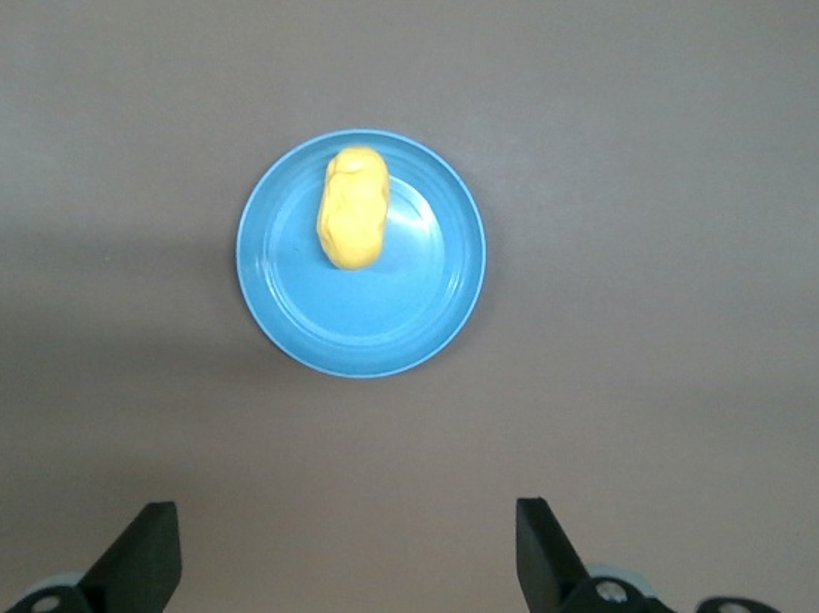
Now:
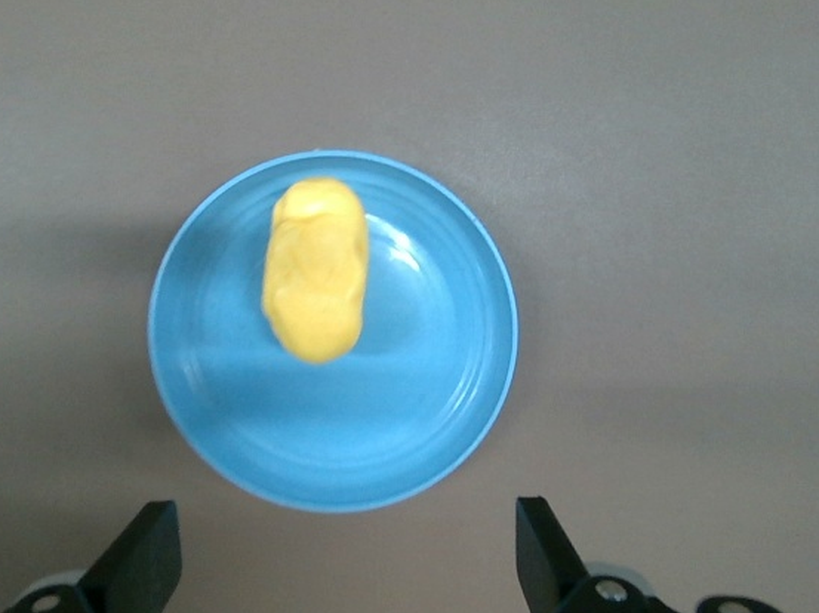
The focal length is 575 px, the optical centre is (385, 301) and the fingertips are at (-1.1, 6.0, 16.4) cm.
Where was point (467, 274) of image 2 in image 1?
[453, 219]
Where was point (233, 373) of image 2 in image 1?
[290, 278]
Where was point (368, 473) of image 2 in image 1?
[377, 356]
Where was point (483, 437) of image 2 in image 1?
[458, 333]
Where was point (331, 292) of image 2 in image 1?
[365, 220]
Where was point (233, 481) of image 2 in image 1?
[287, 351]
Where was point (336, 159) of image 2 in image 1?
[369, 135]
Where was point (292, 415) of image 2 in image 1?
[328, 310]
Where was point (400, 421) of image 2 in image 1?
[402, 320]
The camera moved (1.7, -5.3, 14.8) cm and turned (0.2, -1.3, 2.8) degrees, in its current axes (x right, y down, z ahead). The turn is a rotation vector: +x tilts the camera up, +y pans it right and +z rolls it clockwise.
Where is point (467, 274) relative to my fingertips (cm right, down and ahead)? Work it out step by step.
Same point in image 1: (453, 219)
Lens distortion: small
Without the rotation = (453, 219) rotated by (-0.2, 1.3, -2.8) degrees = (462, 217)
Parallax in y = 217 - 274 = -57 px
Pixels from centre = 217 - 301 = -84 px
Depth = (focal length · move down - pixels from centre · move ahead) / parallax = (575 · (-5.3) - (-84) · 14.8) / (-57) = (-3047.5 - (-1243.2)) / (-57) = -1804.3 / (-57) = 31.7 cm
Right of the camera = (x - centre x) · depth / focal length = (467 - 385) · 31.7 / 575 = 4.5 cm
Down from the camera = (y - centre y) · depth / focal length = (274 - 301) · 31.7 / 575 = -1.5 cm
Offset = (right, down, depth) - fingertips = (4.5, -1.5, 31.7) - (-1.1, 6.0, 16.4) = (5.6, -7.5, 15.3) cm
Is that point where the fingertips would close? no
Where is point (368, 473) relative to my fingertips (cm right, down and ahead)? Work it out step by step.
Same point in image 1: (377, 356)
Lens distortion: small
Without the rotation = (377, 356) rotated by (-0.2, 1.3, -2.8) degrees = (393, 358)
Parallax in y = 358 - 473 = -115 px
Pixels from centre = 358 - 301 = 57 px
Depth = (focal length · move down - pixels from centre · move ahead) / parallax = (575 · (-5.3) - 57 · 14.8) / (-115) = (-3047.5 - 843.6) / (-115) = -3891.1 / (-115) = 33.8 cm
Right of the camera = (x - centre x) · depth / focal length = (368 - 385) · 33.8 / 575 = -1.0 cm
Down from the camera = (y - centre y) · depth / focal length = (473 - 301) · 33.8 / 575 = 10.1 cm
Offset = (right, down, depth) - fingertips = (-1.0, 10.1, 33.8) - (-1.1, 6.0, 16.4) = (0.1, 4.1, 17.4) cm
Is that point where the fingertips would close? no
